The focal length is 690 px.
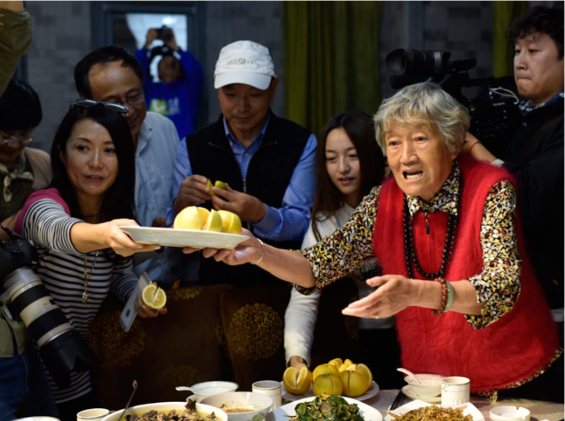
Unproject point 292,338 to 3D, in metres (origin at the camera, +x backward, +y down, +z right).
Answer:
(-2.21, 0.41, 0.03)

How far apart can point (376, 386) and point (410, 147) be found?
642 mm

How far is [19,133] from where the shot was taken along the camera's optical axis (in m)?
2.34

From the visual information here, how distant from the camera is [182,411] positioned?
1.46 metres

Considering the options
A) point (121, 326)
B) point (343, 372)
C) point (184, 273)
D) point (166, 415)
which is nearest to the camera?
point (166, 415)

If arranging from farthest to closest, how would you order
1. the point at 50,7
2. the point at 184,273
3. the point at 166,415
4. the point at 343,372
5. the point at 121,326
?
1. the point at 50,7
2. the point at 184,273
3. the point at 121,326
4. the point at 343,372
5. the point at 166,415

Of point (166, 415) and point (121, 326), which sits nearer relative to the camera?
point (166, 415)

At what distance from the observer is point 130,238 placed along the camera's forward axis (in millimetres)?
1601

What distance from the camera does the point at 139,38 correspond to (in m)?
4.96

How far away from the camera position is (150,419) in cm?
142

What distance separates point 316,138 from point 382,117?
1.07 metres

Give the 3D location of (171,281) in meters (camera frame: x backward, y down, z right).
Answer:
(-2.70, 0.28, -0.43)

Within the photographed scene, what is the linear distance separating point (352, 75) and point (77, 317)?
3.35 metres

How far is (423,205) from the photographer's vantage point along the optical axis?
1.94m

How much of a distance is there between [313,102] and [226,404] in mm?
3592

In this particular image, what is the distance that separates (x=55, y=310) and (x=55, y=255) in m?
0.32

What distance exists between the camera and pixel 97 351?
7.71 ft

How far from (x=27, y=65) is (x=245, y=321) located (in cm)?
319

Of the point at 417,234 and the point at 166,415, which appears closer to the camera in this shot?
the point at 166,415

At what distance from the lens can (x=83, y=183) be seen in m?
2.14

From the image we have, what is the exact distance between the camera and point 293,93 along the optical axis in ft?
16.1

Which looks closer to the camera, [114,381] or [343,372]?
[343,372]

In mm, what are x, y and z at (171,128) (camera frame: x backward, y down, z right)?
(-2979, -354, -476)
